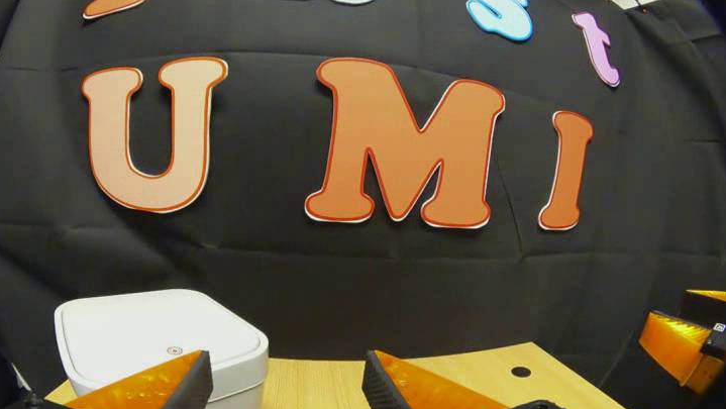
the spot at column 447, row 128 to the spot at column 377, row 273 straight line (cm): 34.0
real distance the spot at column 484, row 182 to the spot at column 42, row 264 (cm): 96.9
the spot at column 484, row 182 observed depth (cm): 61.6
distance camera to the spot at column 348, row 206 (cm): 57.1
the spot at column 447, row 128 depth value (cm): 58.7
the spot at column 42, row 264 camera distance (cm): 42.1
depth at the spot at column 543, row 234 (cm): 67.2
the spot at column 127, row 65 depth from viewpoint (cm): 45.1
